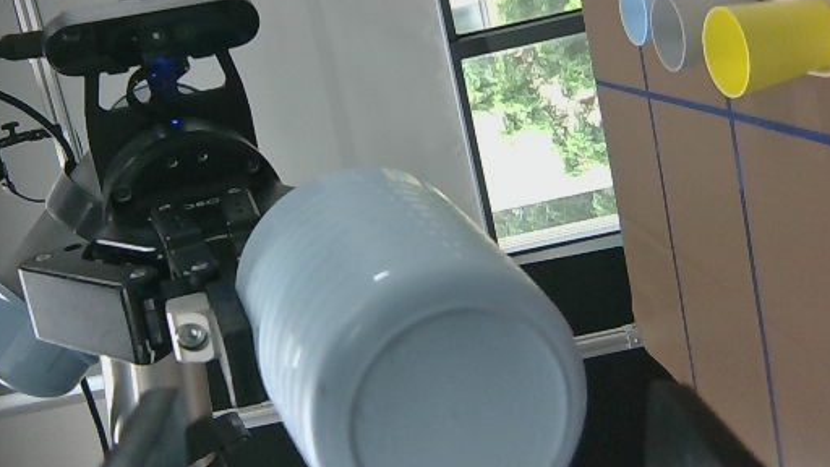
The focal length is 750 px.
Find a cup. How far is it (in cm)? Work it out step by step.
Position in the image: (764, 44)
Endpoints: (768, 3), (779, 81)
Apparent size = √((779 − 768)² + (81 − 3)²) = 79 px
Actual size ≈ 6.4 cm
Depth = focal length × actual size ÷ apparent size = 750 × 6.4 ÷ 79 = 60.8 cm
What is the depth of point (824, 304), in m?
0.723
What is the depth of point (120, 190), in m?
0.289
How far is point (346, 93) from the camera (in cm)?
238.4
